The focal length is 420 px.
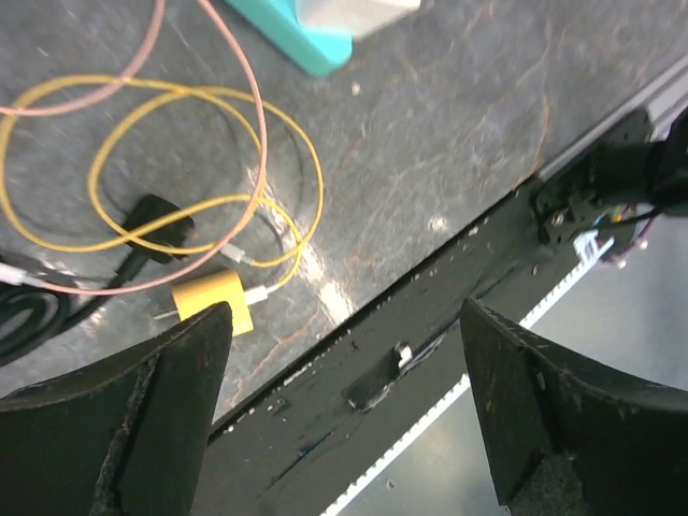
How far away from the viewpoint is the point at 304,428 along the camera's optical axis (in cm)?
33.3

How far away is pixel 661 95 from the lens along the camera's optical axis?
489mm

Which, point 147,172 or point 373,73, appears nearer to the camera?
point 147,172

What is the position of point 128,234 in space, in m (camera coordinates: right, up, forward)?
(-0.120, 0.013, 0.227)

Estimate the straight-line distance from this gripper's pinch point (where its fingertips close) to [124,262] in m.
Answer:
0.168

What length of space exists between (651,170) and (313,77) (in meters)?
0.306

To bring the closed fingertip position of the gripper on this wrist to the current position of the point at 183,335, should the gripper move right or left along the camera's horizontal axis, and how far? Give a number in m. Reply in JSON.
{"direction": "left", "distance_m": 0.041}

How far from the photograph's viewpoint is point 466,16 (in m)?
0.360

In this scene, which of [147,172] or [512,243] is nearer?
[147,172]

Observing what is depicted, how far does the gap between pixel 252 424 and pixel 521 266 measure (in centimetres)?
28.8

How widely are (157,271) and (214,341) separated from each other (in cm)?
16.9

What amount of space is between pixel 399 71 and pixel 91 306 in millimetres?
278

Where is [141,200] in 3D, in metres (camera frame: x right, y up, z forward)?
(-0.123, 0.035, 0.248)

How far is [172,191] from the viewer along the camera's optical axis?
27.5 centimetres

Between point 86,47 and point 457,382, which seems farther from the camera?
point 457,382

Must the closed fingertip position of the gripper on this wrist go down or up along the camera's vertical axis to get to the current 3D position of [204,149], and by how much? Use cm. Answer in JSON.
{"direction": "up", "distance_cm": 9.2}

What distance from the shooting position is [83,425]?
6.7 cm

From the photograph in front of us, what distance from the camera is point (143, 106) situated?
261 mm

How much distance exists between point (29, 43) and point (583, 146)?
1.545ft

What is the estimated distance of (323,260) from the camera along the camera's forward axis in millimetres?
327

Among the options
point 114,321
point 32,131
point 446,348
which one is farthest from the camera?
point 446,348

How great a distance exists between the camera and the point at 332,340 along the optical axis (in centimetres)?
34.0

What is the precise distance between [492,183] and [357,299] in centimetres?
17.2

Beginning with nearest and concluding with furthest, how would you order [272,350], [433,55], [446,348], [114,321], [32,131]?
[32,131] → [114,321] → [272,350] → [433,55] → [446,348]

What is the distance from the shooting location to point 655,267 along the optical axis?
0.518 m

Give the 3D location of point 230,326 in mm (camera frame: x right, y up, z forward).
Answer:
(-43, -24, 150)

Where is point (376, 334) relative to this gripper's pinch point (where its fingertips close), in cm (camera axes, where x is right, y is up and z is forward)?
(2.4, -4.5, 20.5)
